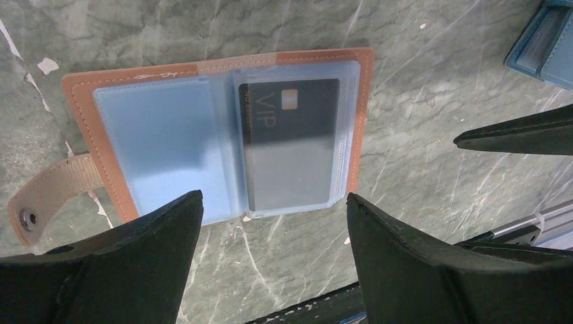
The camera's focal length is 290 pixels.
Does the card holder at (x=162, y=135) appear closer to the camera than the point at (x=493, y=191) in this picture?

Yes

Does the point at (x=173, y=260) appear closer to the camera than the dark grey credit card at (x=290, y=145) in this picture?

Yes

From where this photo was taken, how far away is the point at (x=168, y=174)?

It's roughly 16.3 cm from the lens.

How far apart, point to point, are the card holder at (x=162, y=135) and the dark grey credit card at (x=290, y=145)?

7.0 cm

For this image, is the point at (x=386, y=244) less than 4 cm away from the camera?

No

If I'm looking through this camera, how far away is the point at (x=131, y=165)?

I'd say 15.3 cm.

